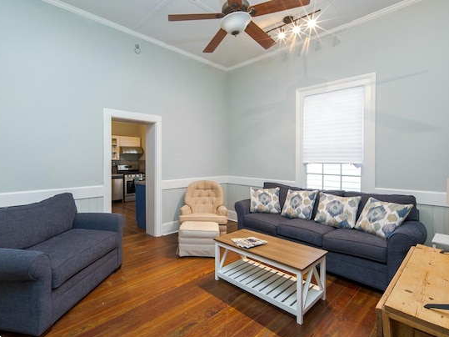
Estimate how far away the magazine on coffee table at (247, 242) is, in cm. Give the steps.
Endpoints: (234, 243), (267, 241)
Actual size ≈ 34.5 cm
Size in pixels = √((267 − 234)² + (243 − 241)²) = 33 px
Focal length ≈ 240 px
Distance = focal length × actual size ÷ size in pixels = 240 × 34.5 ÷ 33 = 250.9 cm
